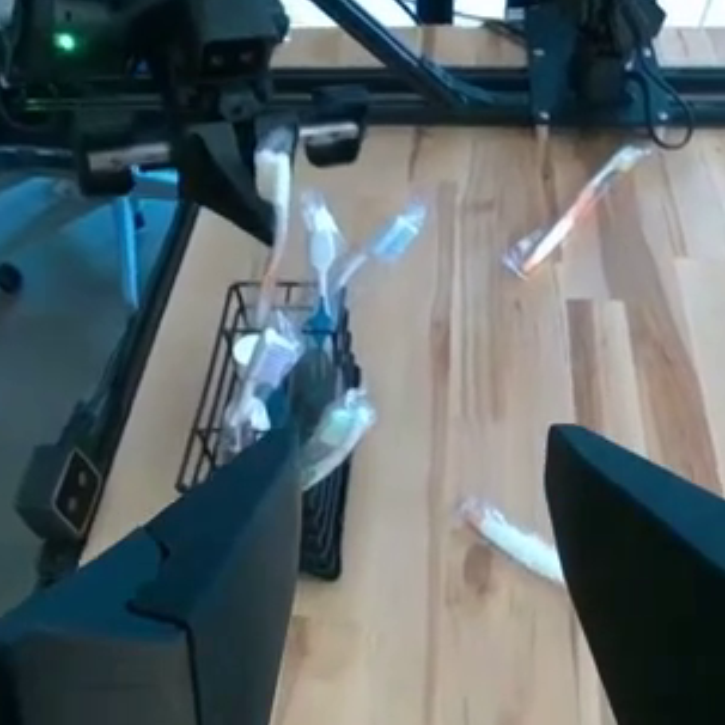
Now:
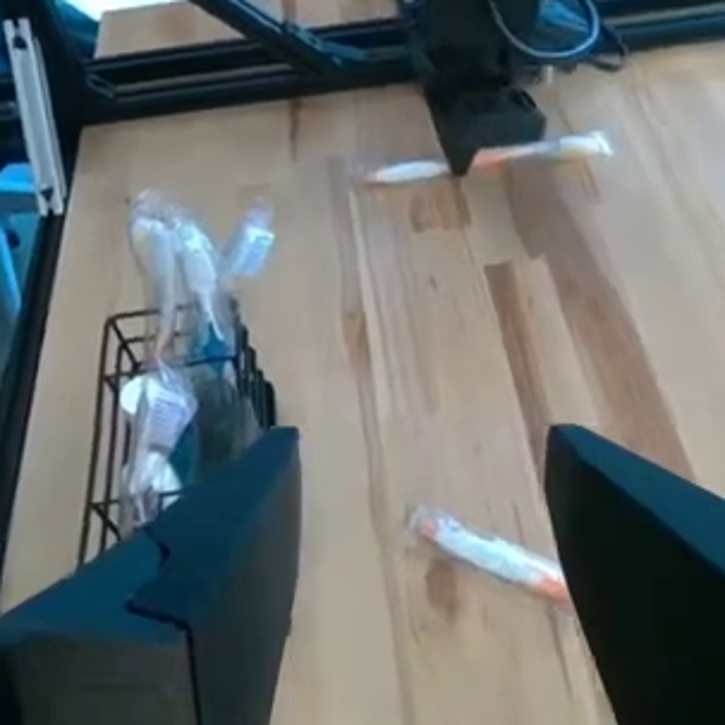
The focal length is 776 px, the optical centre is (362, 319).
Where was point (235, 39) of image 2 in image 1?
[376, 67]
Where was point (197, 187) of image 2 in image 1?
[321, 192]
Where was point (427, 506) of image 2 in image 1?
[477, 497]
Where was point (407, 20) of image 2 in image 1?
[533, 72]
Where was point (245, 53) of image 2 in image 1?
[382, 81]
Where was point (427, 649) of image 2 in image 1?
[455, 618]
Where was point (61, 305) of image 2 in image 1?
[188, 273]
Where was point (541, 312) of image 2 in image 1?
[612, 348]
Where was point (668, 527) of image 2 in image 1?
on the gripper
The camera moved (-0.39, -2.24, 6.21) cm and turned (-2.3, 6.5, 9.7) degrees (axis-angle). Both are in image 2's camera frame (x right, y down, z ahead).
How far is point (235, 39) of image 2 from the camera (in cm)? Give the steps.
In image 1: (376, 67)
Lens distortion: small
Corrected for the turn = (376, 67) rotated by (2.3, -6.5, -9.7) degrees = (241, 39)
Parallax in x = 241 − 235 = 6 px, too small to triangulate
Estimated depth ≈ 71.2 cm
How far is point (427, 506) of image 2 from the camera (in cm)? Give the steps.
In image 1: (477, 497)
Lens distortion: small
Corrected for the turn = (477, 497) rotated by (2.3, -6.5, -9.7) degrees = (413, 449)
Parallax in y = 449 − 506 = -57 px
Pixels from centre = 449 − 319 = 130 px
Depth = (focal length × move down − pixels from centre × move ahead) ÷ parallax = (776 × (-2.24) − 130 × 6.21) ÷ (-57) = (-1738.24 − 807.3) ÷ (-57) = -2545.54 ÷ (-57) = 44.7 cm
